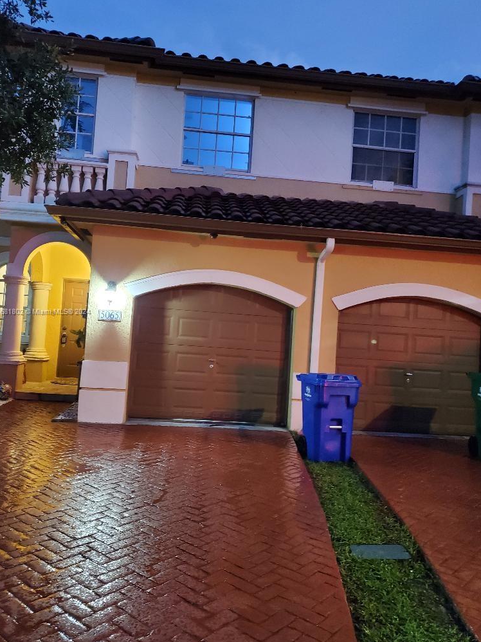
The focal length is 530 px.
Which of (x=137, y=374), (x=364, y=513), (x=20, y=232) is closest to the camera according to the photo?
(x=364, y=513)

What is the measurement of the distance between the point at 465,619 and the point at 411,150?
1072cm

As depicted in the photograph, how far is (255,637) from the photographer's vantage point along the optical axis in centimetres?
327

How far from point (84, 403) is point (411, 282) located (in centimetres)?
598

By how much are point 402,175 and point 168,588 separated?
35.4 feet

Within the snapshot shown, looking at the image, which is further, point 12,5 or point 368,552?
point 12,5

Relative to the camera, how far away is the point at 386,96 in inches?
468

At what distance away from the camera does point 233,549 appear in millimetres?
4453

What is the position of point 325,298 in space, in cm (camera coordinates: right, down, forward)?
(147, -40, 913)

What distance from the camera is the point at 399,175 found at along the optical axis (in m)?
12.2

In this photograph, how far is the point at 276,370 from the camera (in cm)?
933

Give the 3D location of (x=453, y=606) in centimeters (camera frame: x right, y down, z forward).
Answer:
(153, 204, 378)

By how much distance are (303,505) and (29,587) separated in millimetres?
2852

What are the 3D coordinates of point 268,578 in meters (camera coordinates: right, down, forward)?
(0.21, 1.94, 4.00)

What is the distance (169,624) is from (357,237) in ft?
21.7

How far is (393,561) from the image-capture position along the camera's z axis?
4.56 meters

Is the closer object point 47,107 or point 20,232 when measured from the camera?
point 47,107

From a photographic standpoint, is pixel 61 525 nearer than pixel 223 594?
No

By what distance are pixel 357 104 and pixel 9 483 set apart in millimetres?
10448

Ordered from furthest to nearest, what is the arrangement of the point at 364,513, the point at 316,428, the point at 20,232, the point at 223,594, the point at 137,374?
the point at 20,232 → the point at 137,374 → the point at 316,428 → the point at 364,513 → the point at 223,594

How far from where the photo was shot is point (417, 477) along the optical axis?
6661 mm

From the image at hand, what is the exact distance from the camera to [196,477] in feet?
20.5

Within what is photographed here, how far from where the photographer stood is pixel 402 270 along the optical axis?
9.23 metres
